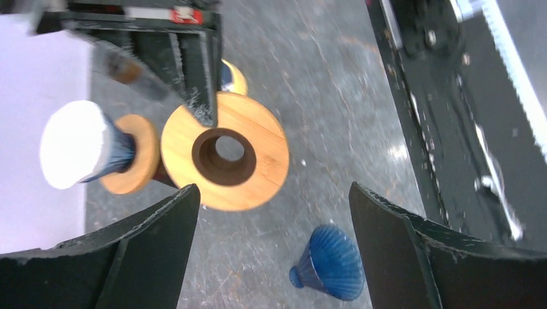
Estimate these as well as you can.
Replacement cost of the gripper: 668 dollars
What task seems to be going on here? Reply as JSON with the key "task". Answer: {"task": "handling round wood-coloured pieces and blue cone-shaped items on a table with robot grippers"}
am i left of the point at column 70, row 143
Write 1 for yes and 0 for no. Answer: 0
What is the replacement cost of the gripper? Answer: 668 dollars
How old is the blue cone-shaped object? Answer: Can't tell from the photo.
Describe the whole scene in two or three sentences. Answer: A grey tabletop is seen at a tilt from between two black gripper fingers, with another dark gripper reaching in from the top left. Near it are round, light wood-coloured pieces, one with a dark hole in the middle, and a white and blue object. A blue cone-shaped object lies on the table, and dark equipment runs along the right side.
